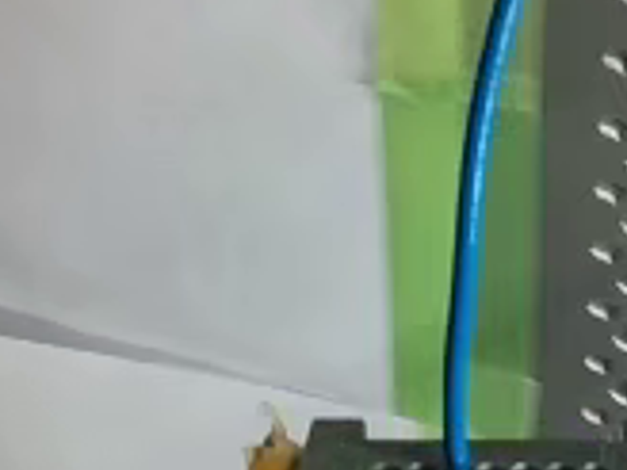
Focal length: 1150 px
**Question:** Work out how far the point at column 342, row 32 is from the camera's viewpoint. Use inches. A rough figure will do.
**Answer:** 14 in

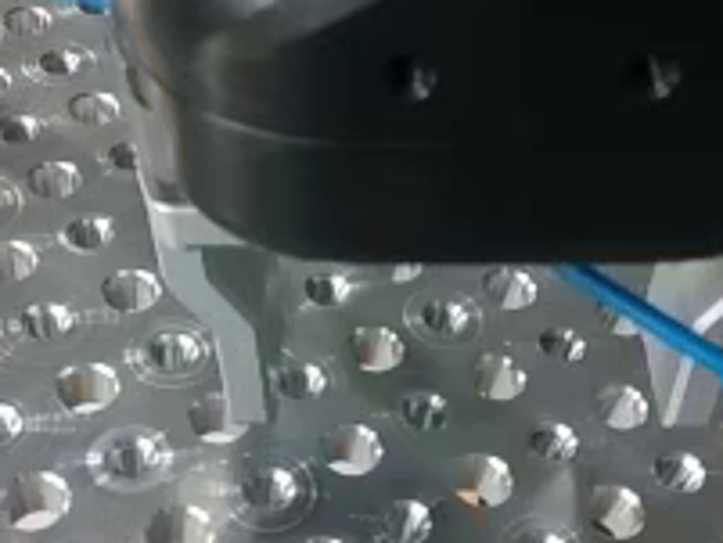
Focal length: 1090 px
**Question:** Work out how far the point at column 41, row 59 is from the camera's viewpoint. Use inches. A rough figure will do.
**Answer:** 8 in

